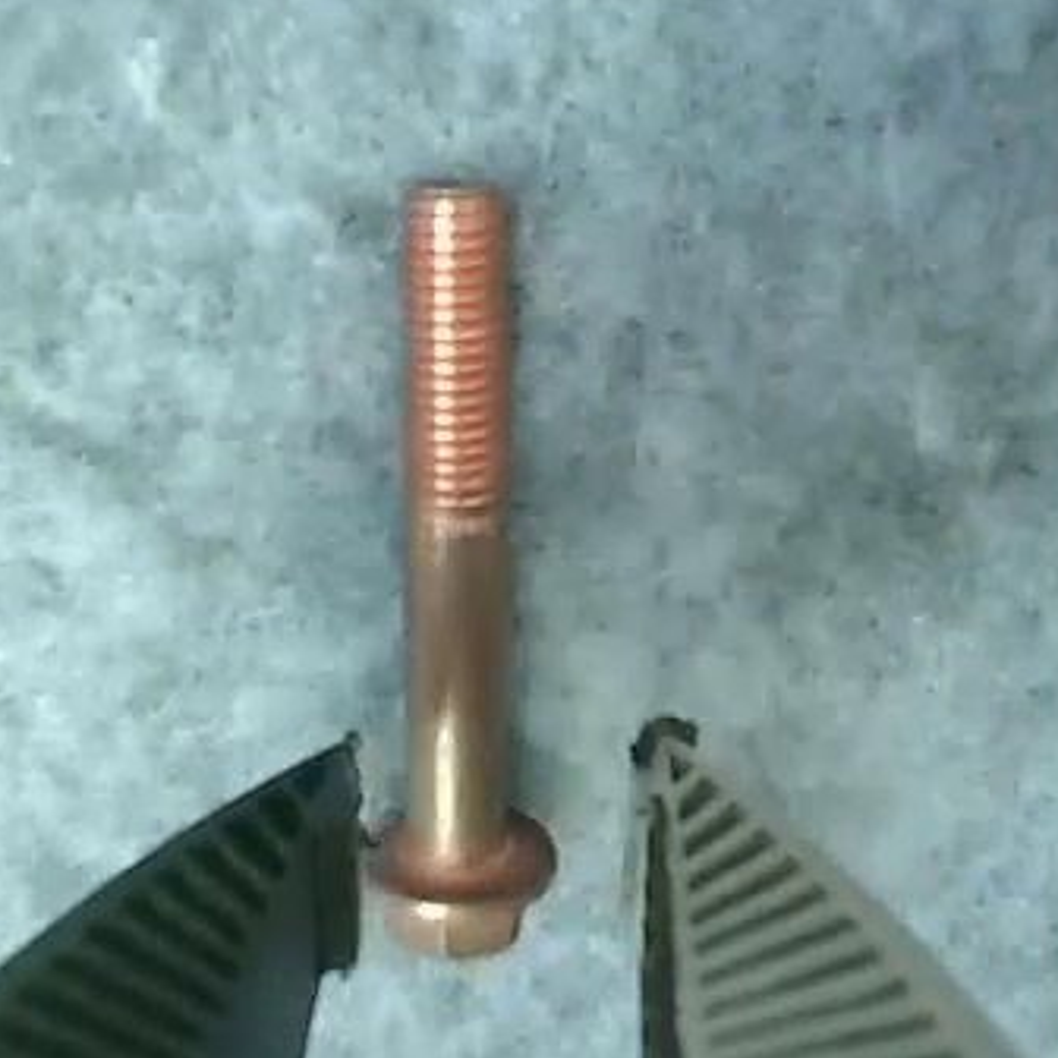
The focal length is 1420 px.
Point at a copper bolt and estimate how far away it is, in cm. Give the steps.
Position in the image: (461, 552)
Edges: (456, 956), (496, 189)
Apparent size = sqrt((496 - 456)^2 + (956 - 189)^2) = 768 px
Physical size: about 7.4 cm
Depth = focal length * physical size / apparent size = 1420 * 7.4 / 768 = 13.7 cm
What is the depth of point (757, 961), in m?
0.093
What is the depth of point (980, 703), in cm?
15.7
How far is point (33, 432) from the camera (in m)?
0.127
